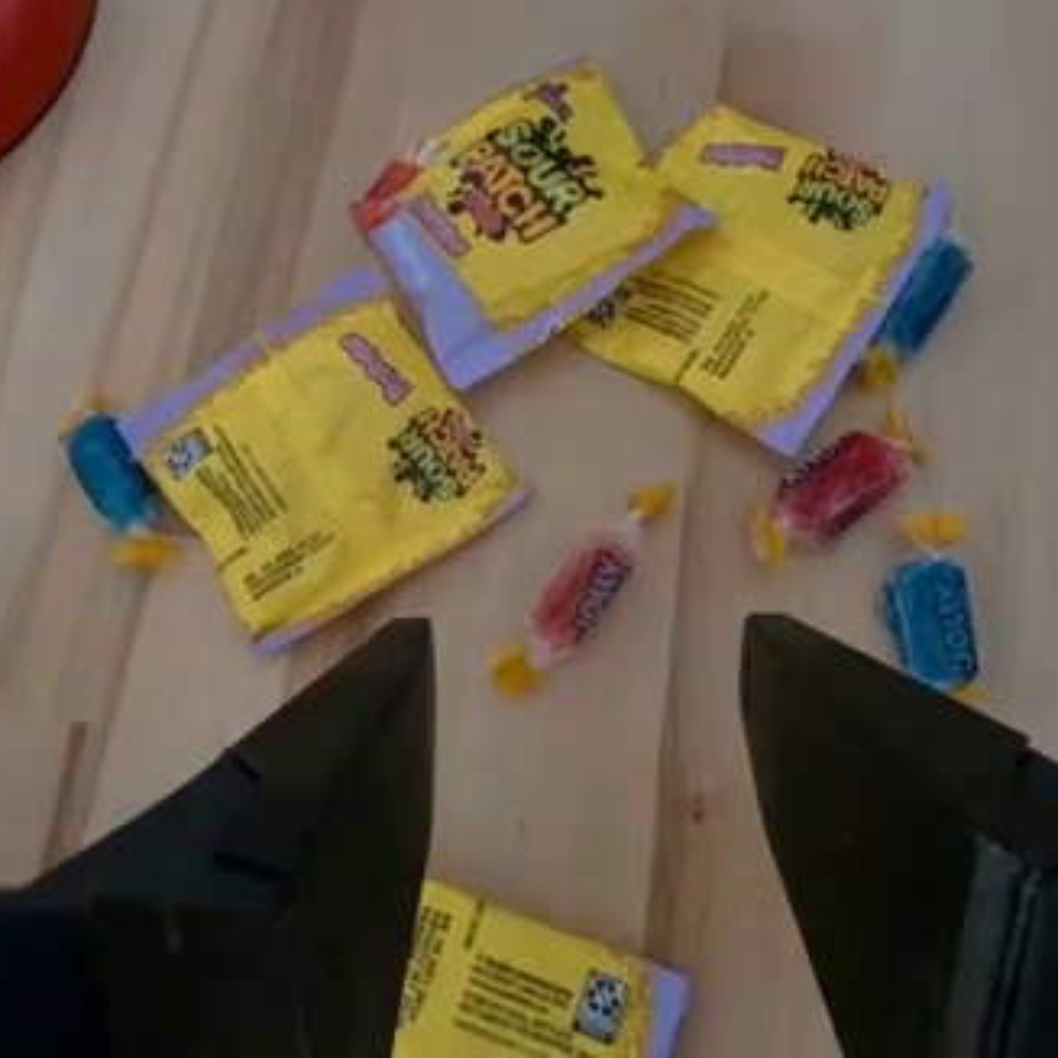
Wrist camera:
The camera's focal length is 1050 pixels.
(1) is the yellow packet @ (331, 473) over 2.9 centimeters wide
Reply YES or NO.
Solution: YES
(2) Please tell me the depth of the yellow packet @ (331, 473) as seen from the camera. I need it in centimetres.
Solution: Looks like 26.2 centimeters.
